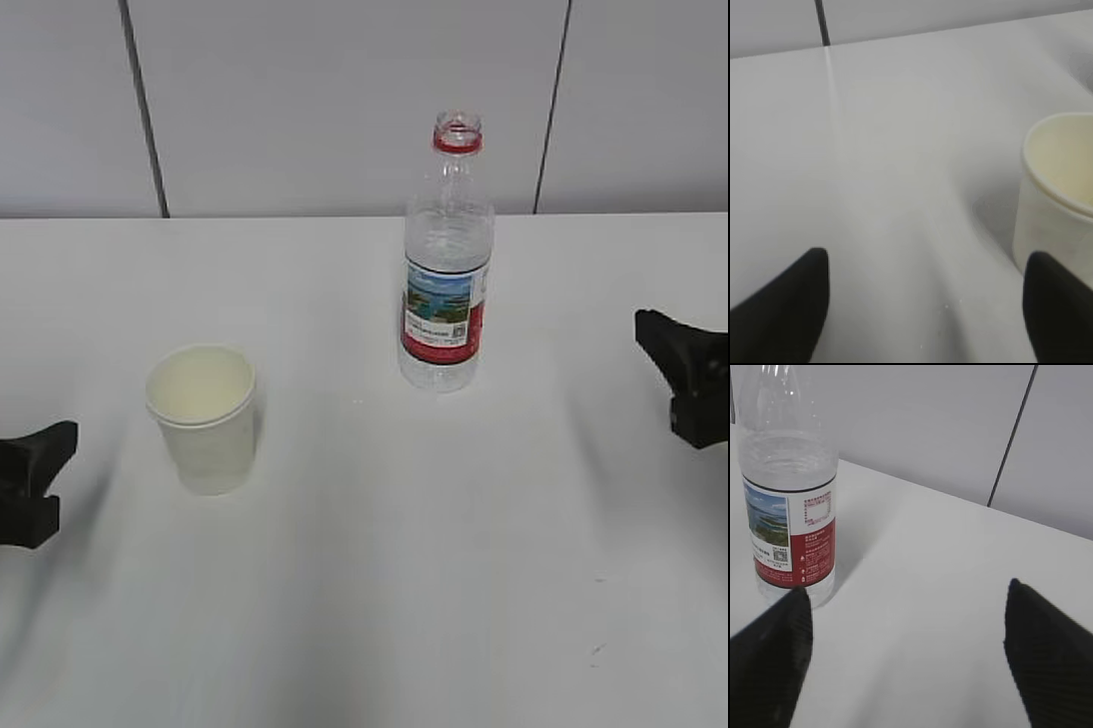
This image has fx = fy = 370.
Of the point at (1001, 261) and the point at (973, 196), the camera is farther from the point at (973, 196).
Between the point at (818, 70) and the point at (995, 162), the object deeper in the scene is the point at (818, 70).
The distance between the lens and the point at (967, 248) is 0.235 meters.
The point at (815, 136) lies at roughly 0.320 meters from the camera.
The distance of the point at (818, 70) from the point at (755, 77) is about 0.064 meters.
